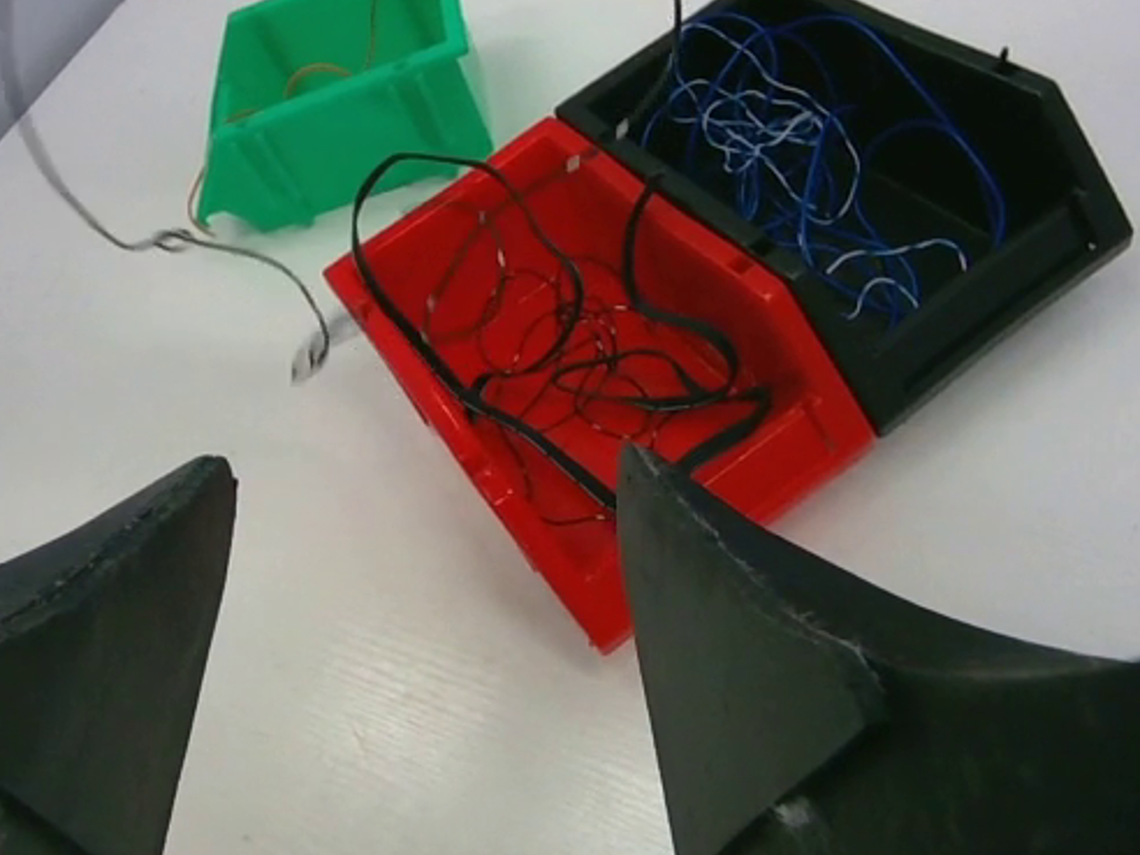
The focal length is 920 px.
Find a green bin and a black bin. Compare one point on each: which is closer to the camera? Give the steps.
Green bin: at (297, 130), depth ≈ 47.5 cm
Black bin: at (1002, 267), depth ≈ 31.7 cm
Comparison: 31.7 < 47.5
Answer: black bin
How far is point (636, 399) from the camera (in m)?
0.371
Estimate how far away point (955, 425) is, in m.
0.333
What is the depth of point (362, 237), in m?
0.506
